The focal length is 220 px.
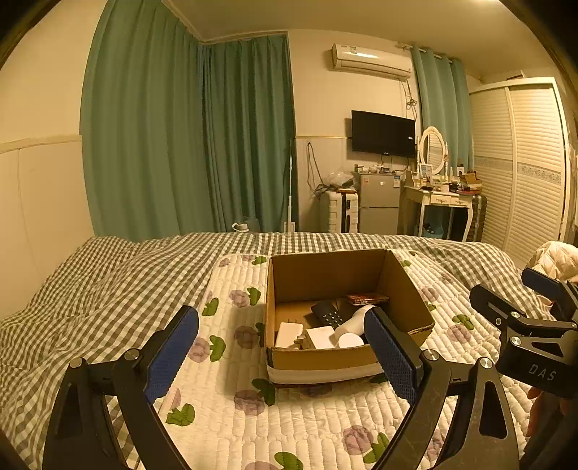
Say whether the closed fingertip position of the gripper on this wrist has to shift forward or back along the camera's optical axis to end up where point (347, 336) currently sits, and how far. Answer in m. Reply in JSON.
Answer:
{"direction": "forward", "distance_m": 0.131}

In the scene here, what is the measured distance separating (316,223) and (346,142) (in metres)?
0.900

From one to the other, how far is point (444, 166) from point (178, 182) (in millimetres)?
2640

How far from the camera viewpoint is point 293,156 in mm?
2091

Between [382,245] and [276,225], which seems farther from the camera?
[276,225]

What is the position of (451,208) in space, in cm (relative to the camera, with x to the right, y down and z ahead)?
(193.9, -44.6, 195.2)

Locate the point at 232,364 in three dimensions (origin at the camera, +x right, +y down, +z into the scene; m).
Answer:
(-0.071, 0.173, 0.292)

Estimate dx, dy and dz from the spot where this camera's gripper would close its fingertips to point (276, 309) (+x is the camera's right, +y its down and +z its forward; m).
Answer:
(-0.008, 0.081, 0.274)

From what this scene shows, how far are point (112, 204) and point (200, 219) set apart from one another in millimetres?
1091

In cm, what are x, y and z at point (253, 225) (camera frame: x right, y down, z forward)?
(-26.3, -20.6, 211.1)

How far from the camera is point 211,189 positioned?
86.07 inches

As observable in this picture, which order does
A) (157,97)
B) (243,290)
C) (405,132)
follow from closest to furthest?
(243,290) < (157,97) < (405,132)

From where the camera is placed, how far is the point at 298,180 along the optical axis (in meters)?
2.156

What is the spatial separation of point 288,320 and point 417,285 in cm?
29.0

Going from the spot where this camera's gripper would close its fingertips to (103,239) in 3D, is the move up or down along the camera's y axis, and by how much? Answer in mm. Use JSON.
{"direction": "up", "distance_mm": 65}

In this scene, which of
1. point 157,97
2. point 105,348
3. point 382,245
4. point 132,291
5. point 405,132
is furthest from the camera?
point 405,132

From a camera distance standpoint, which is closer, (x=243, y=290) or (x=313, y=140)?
(x=243, y=290)

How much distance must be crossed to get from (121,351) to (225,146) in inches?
88.41

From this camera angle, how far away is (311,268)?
1.262 ft

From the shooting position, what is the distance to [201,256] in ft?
1.719

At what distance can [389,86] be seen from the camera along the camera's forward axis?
66.75 inches

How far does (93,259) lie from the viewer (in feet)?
1.878

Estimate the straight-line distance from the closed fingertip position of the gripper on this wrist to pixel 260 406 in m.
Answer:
0.204

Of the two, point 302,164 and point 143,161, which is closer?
point 143,161

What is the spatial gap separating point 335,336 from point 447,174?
8.362 ft

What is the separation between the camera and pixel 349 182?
179.7 centimetres

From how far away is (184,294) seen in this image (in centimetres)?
36.7
